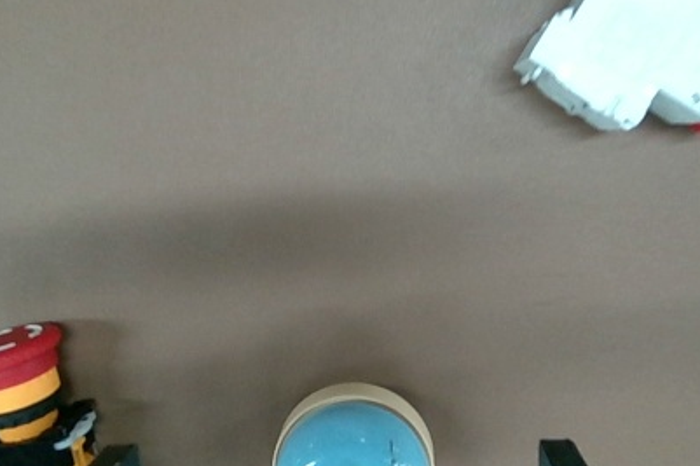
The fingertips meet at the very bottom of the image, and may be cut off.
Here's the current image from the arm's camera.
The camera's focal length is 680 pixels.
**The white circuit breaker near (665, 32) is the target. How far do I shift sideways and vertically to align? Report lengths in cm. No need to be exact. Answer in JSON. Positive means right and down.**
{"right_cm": 10, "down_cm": -11}

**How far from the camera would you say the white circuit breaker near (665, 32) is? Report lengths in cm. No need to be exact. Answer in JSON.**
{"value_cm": 22}

